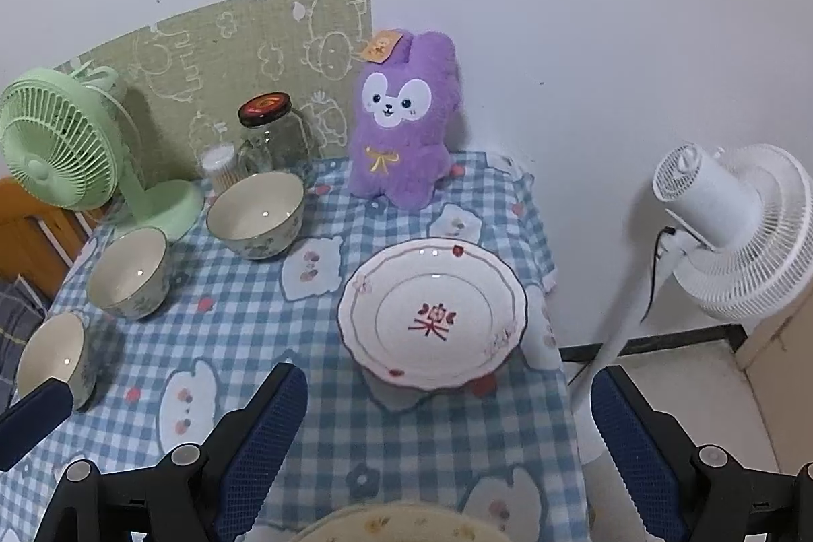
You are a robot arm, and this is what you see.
> Which way must the plate at [434, 312] move to reach the white floor fan, left or right? Return JSON.
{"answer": "right"}
> Is the plate at [434, 312] less than 40 centimetres wide? Return JSON.
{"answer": true}
> vertically in the picture, does the plate at [434, 312] go down or up to reach the white floor fan? Return JSON.
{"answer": "up"}
